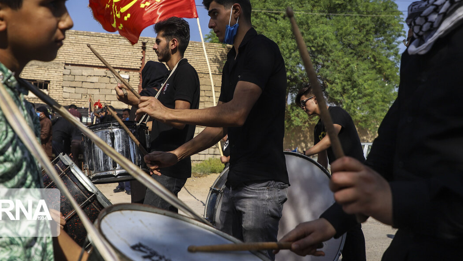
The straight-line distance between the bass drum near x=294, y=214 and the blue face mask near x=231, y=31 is 0.96 m.
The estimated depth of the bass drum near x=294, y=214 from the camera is 2.96 m.
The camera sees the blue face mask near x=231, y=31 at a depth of 2.41 m.
